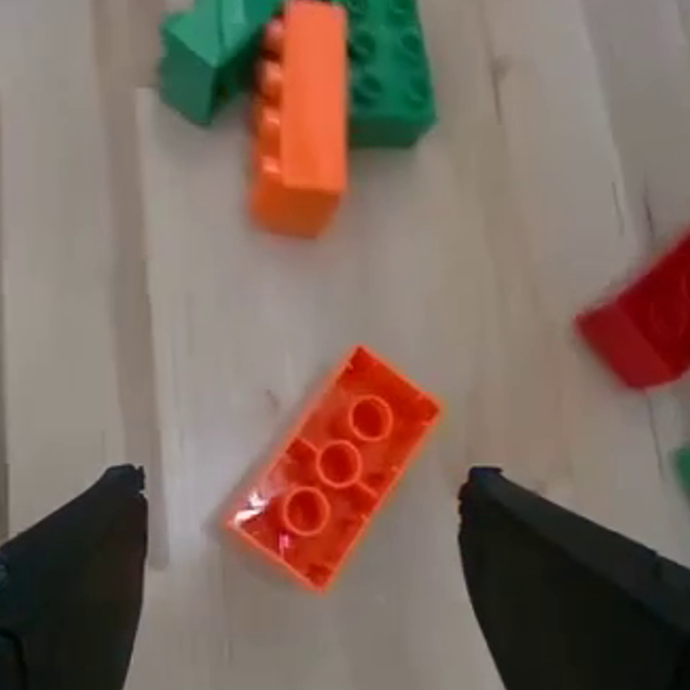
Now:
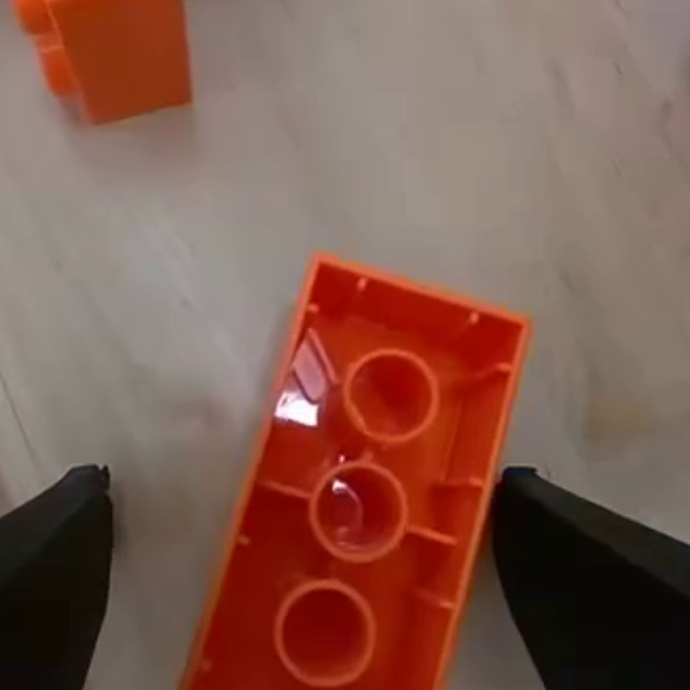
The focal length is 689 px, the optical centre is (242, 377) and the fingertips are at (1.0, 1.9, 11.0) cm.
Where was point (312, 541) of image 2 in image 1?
[313, 470]
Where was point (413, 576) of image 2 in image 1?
[350, 500]
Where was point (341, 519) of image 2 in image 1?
[328, 466]
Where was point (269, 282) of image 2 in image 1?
[323, 344]
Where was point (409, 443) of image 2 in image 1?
[371, 442]
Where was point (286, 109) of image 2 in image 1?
[365, 263]
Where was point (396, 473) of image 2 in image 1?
[361, 453]
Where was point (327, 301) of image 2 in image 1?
[356, 365]
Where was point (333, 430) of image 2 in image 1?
[337, 425]
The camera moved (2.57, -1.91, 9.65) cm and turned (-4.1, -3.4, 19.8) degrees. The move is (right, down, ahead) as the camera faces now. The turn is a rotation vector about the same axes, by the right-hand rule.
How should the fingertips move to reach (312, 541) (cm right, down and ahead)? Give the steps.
In image 1: (313, 470)
Lens distortion: small
Without the rotation = (313, 470) rotated by (4.1, 3.4, -19.8) degrees = (372, 385)
Shift in y = 385 - 541 = -156 px
Pixels from centre = 385 - 377 = 8 px
Depth = (focal length × move down - pixels from centre × move ahead) / shift = (689 × (-1.91) - 8 × 9.65) / (-156) = (-1315.99 - 77.2) / (-156) = -1393.19 / (-156) = 8.9 cm
Right of the camera = (x - centre x) × depth / focal length = (312 - 242) × 8.9 / 689 = 0.9 cm
Down from the camera = (y - centre y) × depth / focal length = (541 - 377) × 8.9 / 689 = 2.1 cm
Offset = (right, down, depth) - fingertips = (0.9, 2.1, 8.9) - (1.0, 1.9, 11.0) = (-0.1, 0.2, -2.1) cm
Would the fingertips close on that exact spot? yes
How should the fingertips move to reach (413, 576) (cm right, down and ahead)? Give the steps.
In image 1: (350, 500)
Lens distortion: small
Without the rotation = (350, 500) rotated by (4.1, 3.4, -19.8) degrees = (418, 401)
Shift in y = 401 - 576 = -175 px
Pixels from centre = 401 - 377 = 24 px
Depth = (focal length × move down - pixels from centre × move ahead) / shift = (689 × (-1.91) - 24 × 9.65) / (-175) = (-1315.99 - 231.6) / (-175) = -1547.59 / (-175) = 8.8 cm
Right of the camera = (x - centre x) × depth / focal length = (413 - 242) × 8.8 / 689 = 2.2 cm
Down from the camera = (y - centre y) × depth / focal length = (576 - 377) × 8.8 / 689 = 2.5 cm
Offset = (right, down, depth) - fingertips = (2.2, 2.5, 8.8) - (1.0, 1.9, 11.0) = (1.2, 0.6, -2.2) cm
Would the fingertips close on that exact spot? yes
